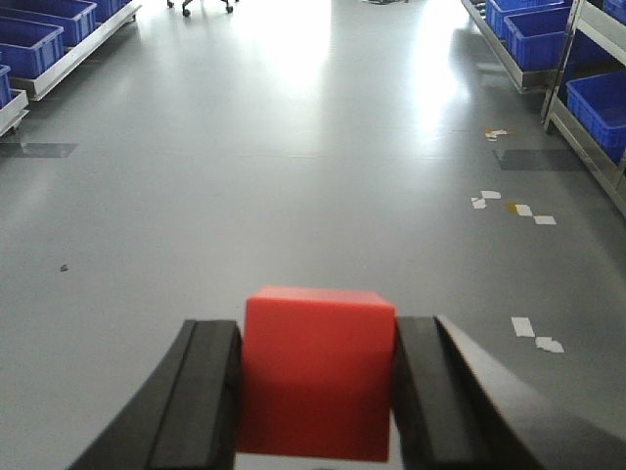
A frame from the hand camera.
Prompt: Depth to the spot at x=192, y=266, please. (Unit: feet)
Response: 5

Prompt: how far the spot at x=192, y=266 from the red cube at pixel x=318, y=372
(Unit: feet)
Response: 5

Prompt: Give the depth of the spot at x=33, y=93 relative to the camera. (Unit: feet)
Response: 8

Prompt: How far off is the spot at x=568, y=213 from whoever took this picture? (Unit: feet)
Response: 6

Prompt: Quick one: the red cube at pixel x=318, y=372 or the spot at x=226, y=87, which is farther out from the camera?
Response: spot at x=226, y=87

